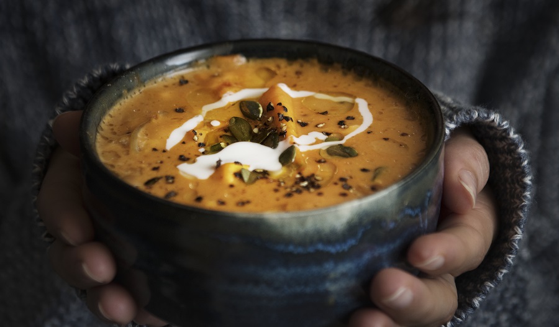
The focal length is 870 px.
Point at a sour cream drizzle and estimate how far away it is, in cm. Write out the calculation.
Location: (259, 150)
Endpoints: (168, 148), (371, 113)
Apparent size = √((371 - 168)² + (148 - 113)²) = 206 px
True size ≈ 7.1 cm
Depth = focal length × true size / apparent size = 870 × 7.1 / 206 = 30.0 cm
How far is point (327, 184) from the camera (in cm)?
28.4
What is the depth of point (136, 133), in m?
0.31
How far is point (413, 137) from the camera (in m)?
0.31
